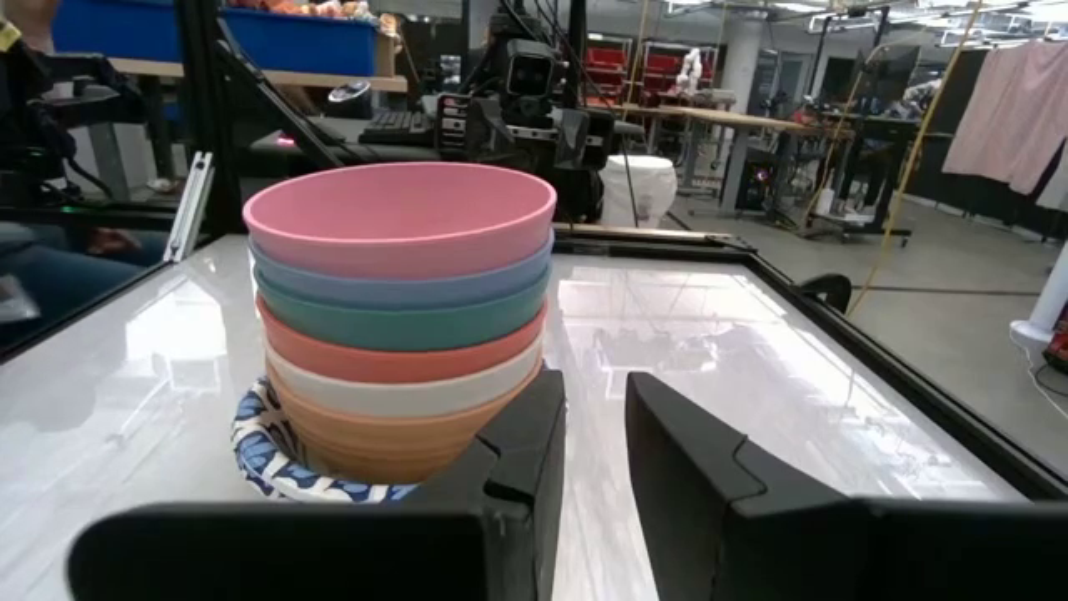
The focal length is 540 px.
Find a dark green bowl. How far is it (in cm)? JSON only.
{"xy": [473, 324], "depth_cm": 23.6}
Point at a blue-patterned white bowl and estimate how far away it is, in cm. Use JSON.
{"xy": [284, 473], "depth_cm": 24.5}
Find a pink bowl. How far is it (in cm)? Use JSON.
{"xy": [397, 219], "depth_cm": 33.5}
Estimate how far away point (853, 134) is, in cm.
434.3
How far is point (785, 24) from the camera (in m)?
4.856
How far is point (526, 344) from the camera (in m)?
0.264
